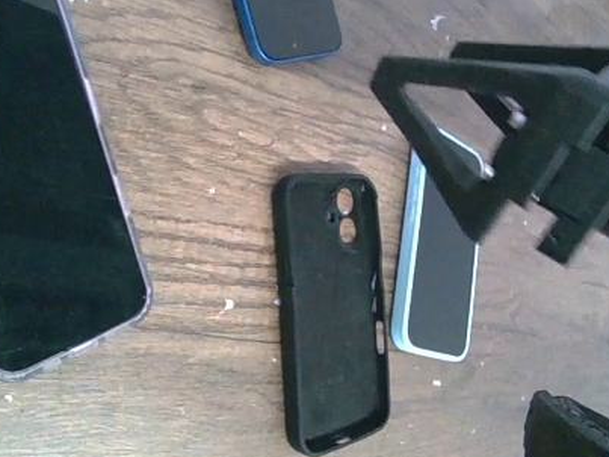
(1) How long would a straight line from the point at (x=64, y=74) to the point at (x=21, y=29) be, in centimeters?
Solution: 2.2
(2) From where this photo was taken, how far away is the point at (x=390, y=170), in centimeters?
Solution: 39.1
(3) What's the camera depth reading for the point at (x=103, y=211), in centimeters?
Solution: 23.7
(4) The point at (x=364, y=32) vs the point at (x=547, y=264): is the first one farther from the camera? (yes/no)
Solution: no
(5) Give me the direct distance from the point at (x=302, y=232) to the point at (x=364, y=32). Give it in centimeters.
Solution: 14.5
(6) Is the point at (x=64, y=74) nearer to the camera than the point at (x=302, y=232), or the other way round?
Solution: point at (x=64, y=74)
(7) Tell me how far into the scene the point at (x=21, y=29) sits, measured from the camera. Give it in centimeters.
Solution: 21.5
